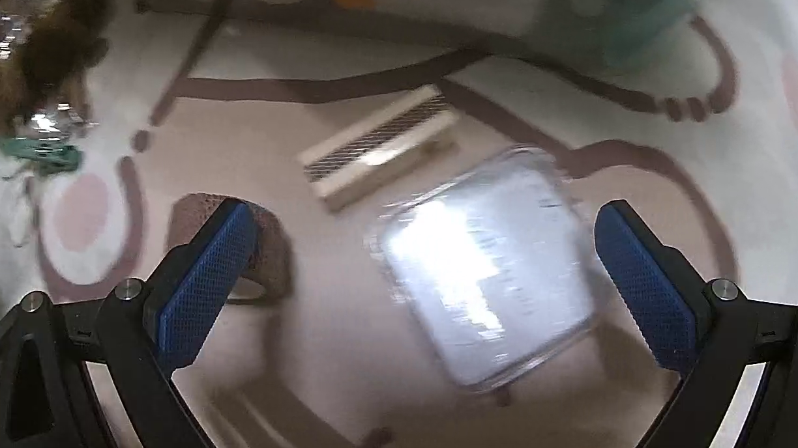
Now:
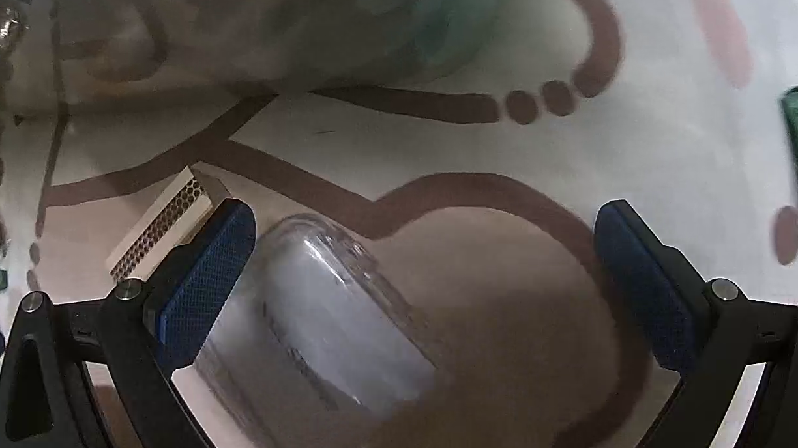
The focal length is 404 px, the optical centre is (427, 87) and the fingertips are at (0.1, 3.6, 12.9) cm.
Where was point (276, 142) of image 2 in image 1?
[493, 90]
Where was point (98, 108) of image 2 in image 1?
[281, 18]
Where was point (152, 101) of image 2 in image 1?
[366, 26]
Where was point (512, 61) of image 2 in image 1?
[668, 78]
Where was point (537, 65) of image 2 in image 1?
[684, 85]
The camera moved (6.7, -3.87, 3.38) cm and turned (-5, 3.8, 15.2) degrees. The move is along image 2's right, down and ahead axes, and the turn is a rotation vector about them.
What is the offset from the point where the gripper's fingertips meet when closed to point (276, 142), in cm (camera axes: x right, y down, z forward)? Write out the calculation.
In image 1: (493, 90)
Lens distortion: small
Corrected for the turn = (493, 90) rotated by (5, -3.8, -15.2) degrees = (460, 41)
Parallax in x = 460 - 276 = 184 px
Pixels from centre = 460 - 427 = 33 px
Depth = (focal length × move right - pixels from centre × move ahead) / parallax = (404 × 6.7 - 33 × 3.38) / 184 = (2706.8 - 111.54) / 184 = 2595.26 / 184 = 14.1 cm
Right of the camera ≈ -5.6 cm
Down from the camera ≈ 2.0 cm
From the fingertips = (right, down, depth) - fingertips = (-5.6, 2.0, 14.1) - (0.1, 3.6, 12.9) = (-5.7, -1.6, 1.2) cm
Is that point where the fingertips would close? no
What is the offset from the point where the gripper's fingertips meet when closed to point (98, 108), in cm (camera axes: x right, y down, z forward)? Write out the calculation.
In image 1: (281, 18)
Lens distortion: too large to triangulate
Estimated depth ≈ 14.5 cm
Right of the camera ≈ -15.7 cm
Down from the camera ≈ 1.0 cm
From the fingertips = (right, down, depth) - fingertips = (-15.7, 1.0, 14.5) - (0.1, 3.6, 12.9) = (-15.8, -2.6, 1.6) cm
Is that point where the fingertips would close? no
